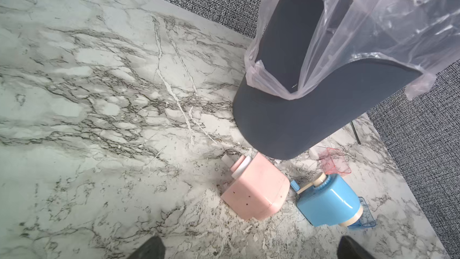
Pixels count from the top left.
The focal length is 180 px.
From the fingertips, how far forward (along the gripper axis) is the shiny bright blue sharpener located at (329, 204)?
14.3 cm.
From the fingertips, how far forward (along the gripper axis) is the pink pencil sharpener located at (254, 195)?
10.0 cm.
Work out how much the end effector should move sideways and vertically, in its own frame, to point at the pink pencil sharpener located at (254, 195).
0.9 cm right, 5.9 cm down.
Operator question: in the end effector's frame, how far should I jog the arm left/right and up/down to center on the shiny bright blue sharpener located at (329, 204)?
12.7 cm right, 11.5 cm down.
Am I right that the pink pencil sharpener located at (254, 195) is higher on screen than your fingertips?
Yes.
